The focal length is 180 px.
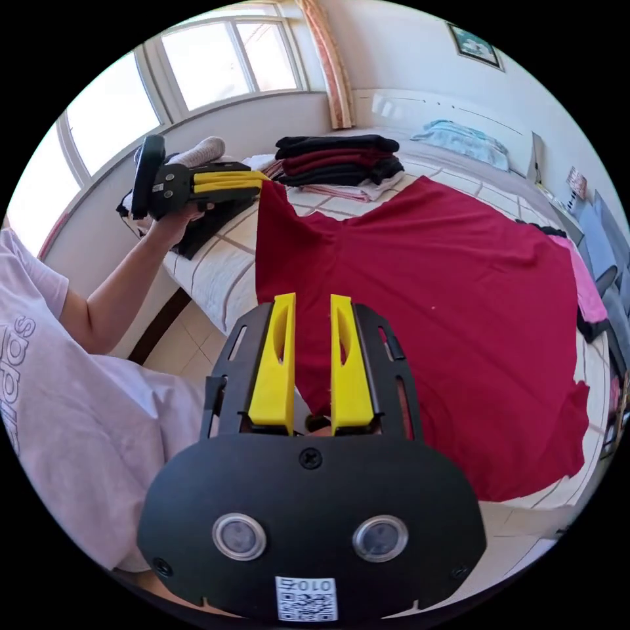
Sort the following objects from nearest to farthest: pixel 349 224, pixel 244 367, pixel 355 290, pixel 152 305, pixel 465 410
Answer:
pixel 244 367, pixel 465 410, pixel 355 290, pixel 349 224, pixel 152 305

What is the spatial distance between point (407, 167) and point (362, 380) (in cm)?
88.1

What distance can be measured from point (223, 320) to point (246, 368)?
345 millimetres

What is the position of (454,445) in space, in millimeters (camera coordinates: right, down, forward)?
(175, 156, 156)

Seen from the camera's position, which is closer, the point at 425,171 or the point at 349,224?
the point at 349,224

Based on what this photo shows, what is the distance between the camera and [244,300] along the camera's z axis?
0.332m

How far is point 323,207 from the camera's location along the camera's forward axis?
1.387 ft

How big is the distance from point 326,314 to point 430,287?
0.166 metres

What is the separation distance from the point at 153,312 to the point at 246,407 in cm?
152.5

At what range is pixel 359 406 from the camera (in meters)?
0.062

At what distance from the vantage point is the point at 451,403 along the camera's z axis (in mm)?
173

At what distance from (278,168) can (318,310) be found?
615 mm

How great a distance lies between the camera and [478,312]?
209mm

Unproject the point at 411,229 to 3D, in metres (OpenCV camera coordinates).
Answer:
(0.200, -0.185, 0.318)

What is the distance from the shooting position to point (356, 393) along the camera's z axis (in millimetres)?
67

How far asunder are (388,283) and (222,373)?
0.841 ft

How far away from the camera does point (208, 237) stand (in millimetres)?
468

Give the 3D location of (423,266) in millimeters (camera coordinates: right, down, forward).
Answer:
(182, -89, 267)

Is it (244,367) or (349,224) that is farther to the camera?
(349,224)

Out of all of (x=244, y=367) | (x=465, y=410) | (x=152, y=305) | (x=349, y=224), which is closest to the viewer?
(x=244, y=367)

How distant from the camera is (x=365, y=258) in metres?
0.295

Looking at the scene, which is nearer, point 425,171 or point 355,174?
point 355,174

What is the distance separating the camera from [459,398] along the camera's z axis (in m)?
0.172
